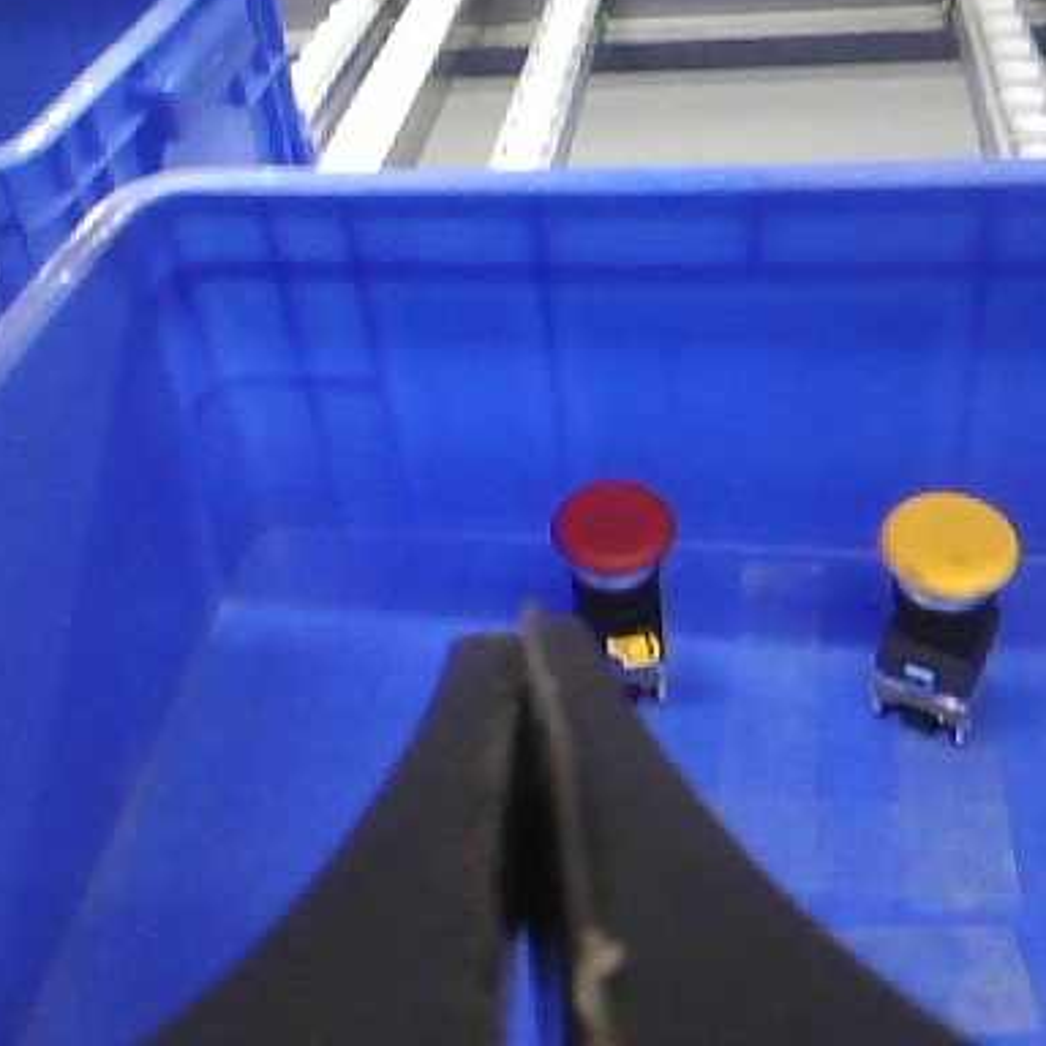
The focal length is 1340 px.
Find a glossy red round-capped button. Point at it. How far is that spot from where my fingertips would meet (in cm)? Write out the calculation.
Where the fingertips would meet: at (532, 729), depth: about 11.7 cm
Glossy red round-capped button: at (611, 527), depth: about 42.2 cm
Ahead = object depth - fingertip depth = 42.2 - 11.7 = 30.5 cm
Right of the fingertips: about 3.3 cm
Down from the fingertips: about 2.0 cm
Total distance = sqrt(ahead^2 + right^2 + down^2) = sqrt(30.5^2 + 3.3^2 + 2.0^2) = 30.7 cm
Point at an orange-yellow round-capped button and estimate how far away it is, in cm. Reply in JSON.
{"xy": [952, 543], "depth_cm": 39.5}
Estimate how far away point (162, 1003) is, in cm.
39.2
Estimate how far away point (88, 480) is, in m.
0.417
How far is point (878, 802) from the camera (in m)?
0.426
